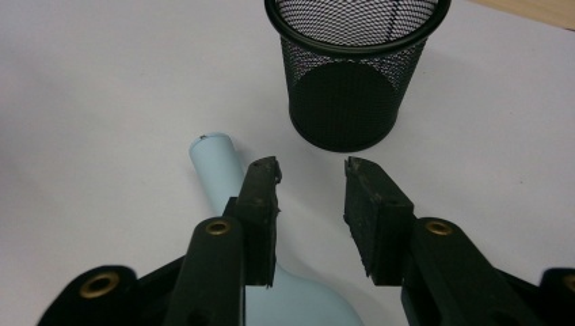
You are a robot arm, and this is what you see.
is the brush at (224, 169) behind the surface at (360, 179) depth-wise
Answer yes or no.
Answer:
Yes
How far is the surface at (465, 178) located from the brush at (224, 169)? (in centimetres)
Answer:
That's roughly 16.3 centimetres.
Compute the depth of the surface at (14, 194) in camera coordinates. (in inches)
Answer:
Close to 9.0 inches.
